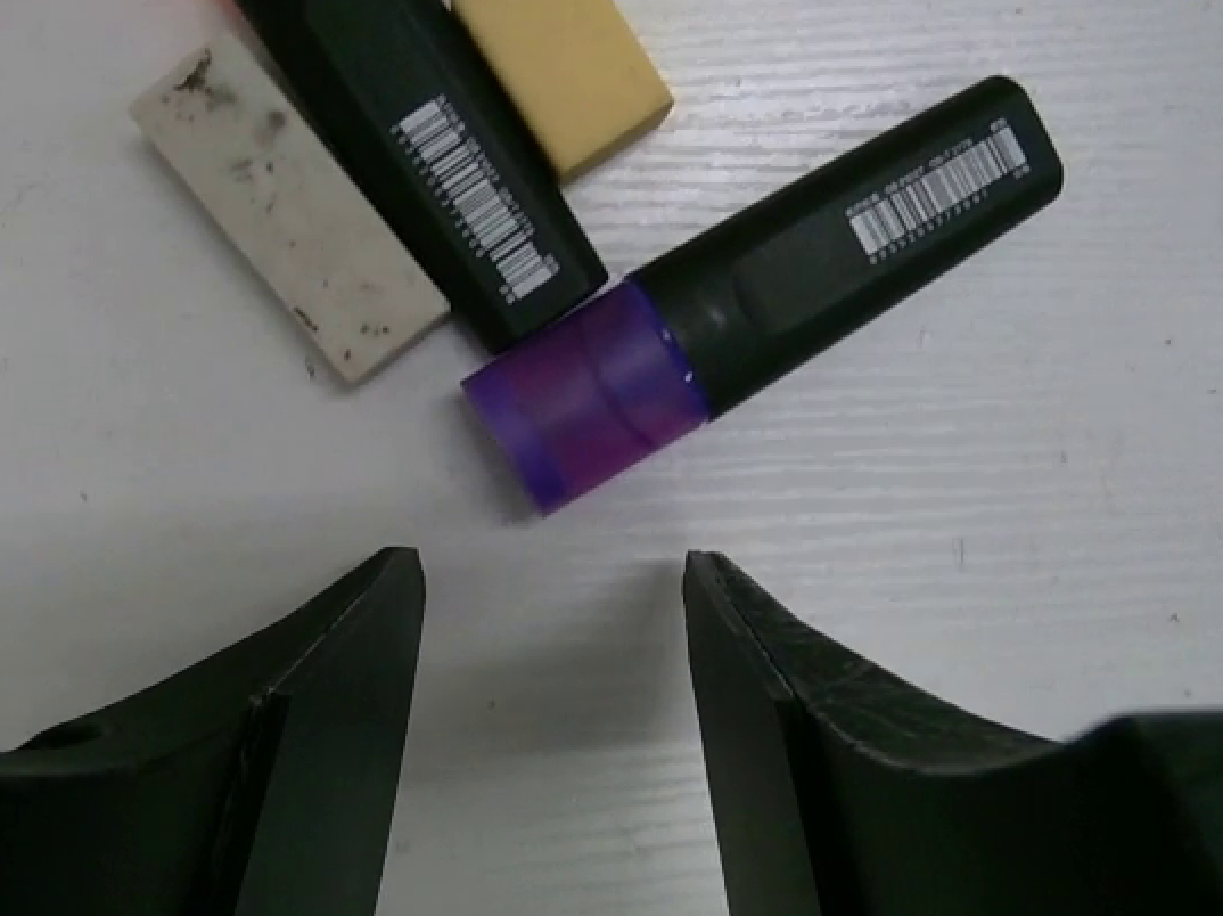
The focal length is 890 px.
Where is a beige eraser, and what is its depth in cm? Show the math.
Pixel: (545, 23)
Edges: (506, 89), (622, 16)
Span in pixels = sqrt((622 - 506)^2 + (89 - 16)^2) = 137 px
True span: about 2.1 cm
Depth = focal length * true span / span in pixels = 890 * 2.1 / 137 = 13.6 cm
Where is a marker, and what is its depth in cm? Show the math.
Pixel: (723, 315)
Edges: (506, 451), (1037, 119)
Span in pixels = sqrt((1037 - 506)^2 + (451 - 119)^2) = 626 px
True span: about 10.2 cm
Depth = focal length * true span / span in pixels = 890 * 10.2 / 626 = 14.5 cm
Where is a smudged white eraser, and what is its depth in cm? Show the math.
Pixel: (217, 117)
Edges: (178, 68), (401, 348)
Span in pixels = sqrt((401 - 178)^2 + (348 - 68)^2) = 358 px
True span: about 5.3 cm
Depth = focal length * true span / span in pixels = 890 * 5.3 / 358 = 13.2 cm
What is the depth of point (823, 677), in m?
0.09
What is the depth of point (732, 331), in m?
0.14
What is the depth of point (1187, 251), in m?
0.16
